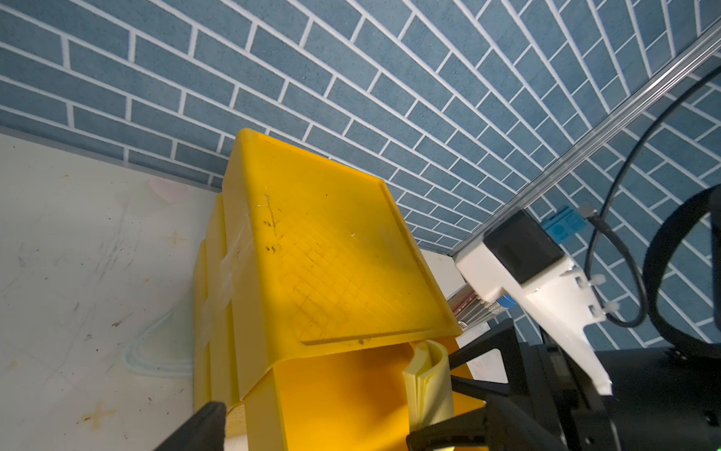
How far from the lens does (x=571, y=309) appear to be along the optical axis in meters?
0.128

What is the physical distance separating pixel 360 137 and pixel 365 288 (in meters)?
0.384

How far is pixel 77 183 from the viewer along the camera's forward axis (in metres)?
0.360

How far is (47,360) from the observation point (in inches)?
9.40

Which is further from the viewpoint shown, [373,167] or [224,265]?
[373,167]

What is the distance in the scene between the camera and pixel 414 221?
0.777 meters

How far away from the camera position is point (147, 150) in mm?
447

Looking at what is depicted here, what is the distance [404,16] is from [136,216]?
46.9 cm

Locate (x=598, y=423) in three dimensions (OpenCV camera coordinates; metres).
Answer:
(0.110, 0.086, 0.121)

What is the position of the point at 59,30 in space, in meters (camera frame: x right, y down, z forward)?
(-0.355, -0.215, 0.332)

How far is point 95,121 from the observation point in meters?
0.401

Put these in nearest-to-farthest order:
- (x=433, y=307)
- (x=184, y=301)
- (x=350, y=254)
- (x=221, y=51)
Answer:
(x=350, y=254) → (x=433, y=307) → (x=184, y=301) → (x=221, y=51)

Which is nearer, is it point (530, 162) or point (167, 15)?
point (167, 15)

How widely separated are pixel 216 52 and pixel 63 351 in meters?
0.374

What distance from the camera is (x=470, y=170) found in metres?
0.693

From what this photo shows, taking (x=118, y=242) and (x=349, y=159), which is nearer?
(x=118, y=242)

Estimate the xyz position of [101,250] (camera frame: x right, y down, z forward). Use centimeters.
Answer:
(-31.9, 2.9, 32.5)

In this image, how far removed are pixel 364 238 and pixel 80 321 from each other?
309 mm

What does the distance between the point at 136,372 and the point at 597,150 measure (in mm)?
994

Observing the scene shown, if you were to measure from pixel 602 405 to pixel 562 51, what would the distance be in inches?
23.89

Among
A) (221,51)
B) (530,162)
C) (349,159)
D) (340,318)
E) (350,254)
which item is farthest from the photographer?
(530,162)

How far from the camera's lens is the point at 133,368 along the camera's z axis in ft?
0.886

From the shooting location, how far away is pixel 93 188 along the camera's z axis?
36.8 centimetres
